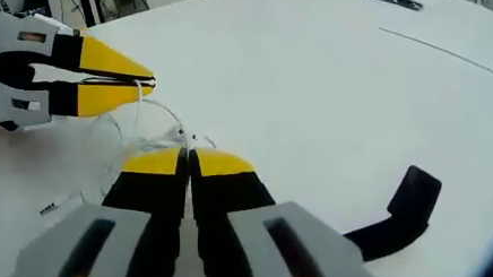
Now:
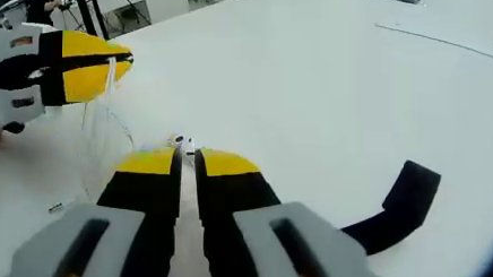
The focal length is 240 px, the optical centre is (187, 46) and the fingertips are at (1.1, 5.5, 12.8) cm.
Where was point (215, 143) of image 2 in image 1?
[212, 140]
